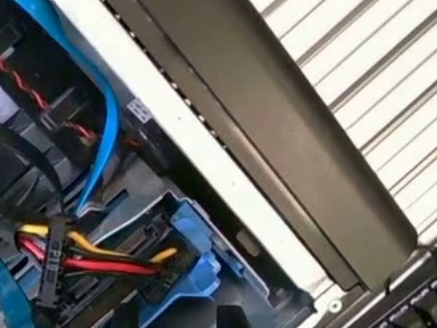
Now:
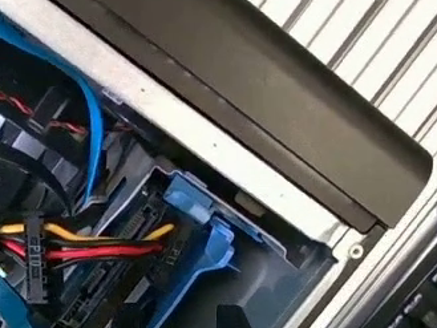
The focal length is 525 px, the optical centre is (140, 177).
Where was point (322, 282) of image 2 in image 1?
[298, 327]
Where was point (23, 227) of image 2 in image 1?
[47, 230]
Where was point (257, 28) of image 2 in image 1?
[294, 83]
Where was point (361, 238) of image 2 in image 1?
[342, 295]
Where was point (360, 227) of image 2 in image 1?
[343, 285]
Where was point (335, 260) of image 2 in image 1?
[314, 310]
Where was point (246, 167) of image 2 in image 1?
[256, 210]
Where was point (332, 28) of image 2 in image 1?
[328, 85]
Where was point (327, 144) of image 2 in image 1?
[332, 203]
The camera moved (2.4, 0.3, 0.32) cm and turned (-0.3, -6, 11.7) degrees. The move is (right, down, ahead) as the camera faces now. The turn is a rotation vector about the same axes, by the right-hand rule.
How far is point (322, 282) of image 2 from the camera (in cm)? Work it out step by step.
Match in image 1: (298, 327)
Lens distortion: small
Without the rotation = (298, 327) rotated by (0.3, 6, -11.7) degrees = (388, 288)
Disparity in x = 388 - 322 = 66 px
Pixels from centre = 388 - 140 = 248 px
Depth = (focal length * move right - pixels from centre * move ahead) / disparity = (525 * 2.4 - 248 * 0.32) / 66 = (1260 - 79.36) / 66 = 1180.64 / 66 = 17.9 cm
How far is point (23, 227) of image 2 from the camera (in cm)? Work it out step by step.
Match in image 1: (47, 230)
Lens distortion: small
Without the rotation = (47, 230) rotated by (0.3, 6, -11.7) degrees = (115, 239)
Disparity in x = 115 - 23 = 92 px
Pixels from centre = 115 - 140 = -25 px
Depth = (focal length * move right - pixels from centre * move ahead) / disparity = (525 * 2.4 - (-25) * 0.32) / 92 = (1260 - (-8)) / 92 = 1268 / 92 = 13.8 cm
